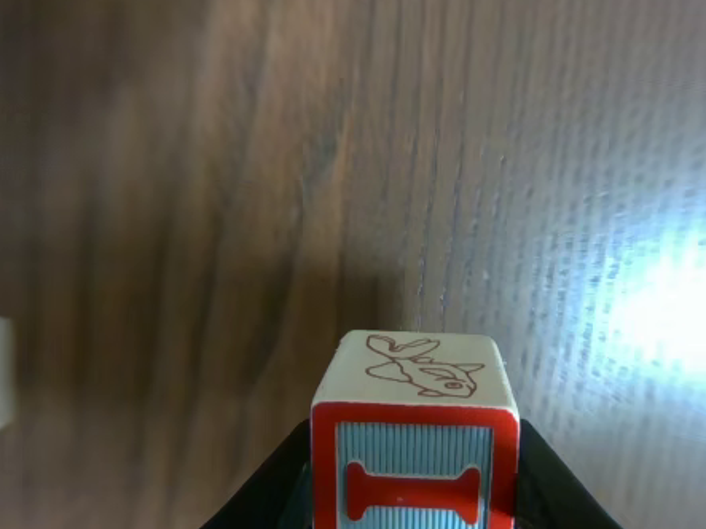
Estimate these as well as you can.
Query: The spot at pixel (x=561, y=66) closer than the spot at pixel (x=112, y=520)? Answer in JSON.
Result: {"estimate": true}
Query: Say the depth of the spot at pixel (x=619, y=203). I need it in cm. Answer in JSON.
Result: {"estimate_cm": 11.7}
Query: What depth does the camera see the spot at pixel (x=601, y=64) at? I need it in cm. Answer in JSON.
Result: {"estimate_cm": 11.3}
Query: The spot at pixel (x=300, y=198) is how far from the camera? I need it in cm. Answer in JSON.
Result: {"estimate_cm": 12.4}
Query: I want to know how far the spot at pixel (x=655, y=384) is from the camera. I need it in cm. Answer in JSON.
Result: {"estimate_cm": 12.4}
Query: Tell me if the spot at pixel (x=45, y=281) is beyond 23 cm from the camera. Answer in JSON.
Result: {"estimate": false}
